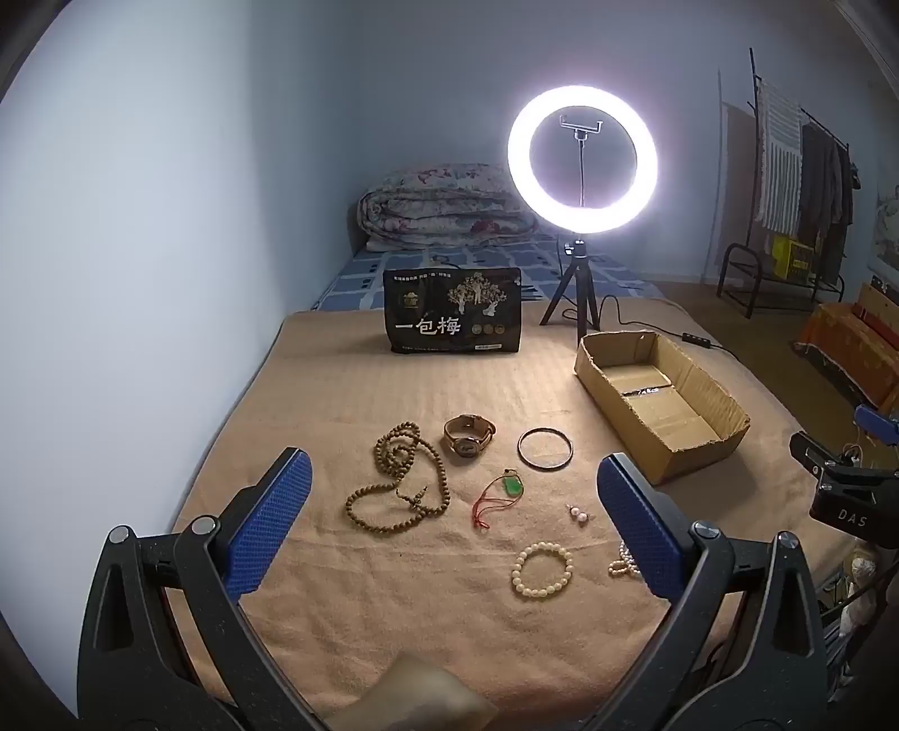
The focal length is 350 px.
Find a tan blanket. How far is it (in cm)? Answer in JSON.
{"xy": [394, 405], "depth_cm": 49.8}
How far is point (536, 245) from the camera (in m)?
1.346
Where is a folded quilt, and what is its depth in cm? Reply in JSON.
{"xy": [444, 208], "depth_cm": 125.0}
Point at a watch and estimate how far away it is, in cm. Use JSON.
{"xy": [468, 436], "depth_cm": 43.9}
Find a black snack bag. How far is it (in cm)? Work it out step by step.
Pixel: (453, 312)
Opposite edges: (384, 311), (520, 310)
Size in the image = √((520 - 384)² + (311 - 310)²) = 136 px
Physical size ≈ 23.7 cm
Depth = focal length × physical size / size in the image = 350 × 23.7 / 136 = 61.0 cm
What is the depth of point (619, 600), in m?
0.234
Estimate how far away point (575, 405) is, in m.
0.479
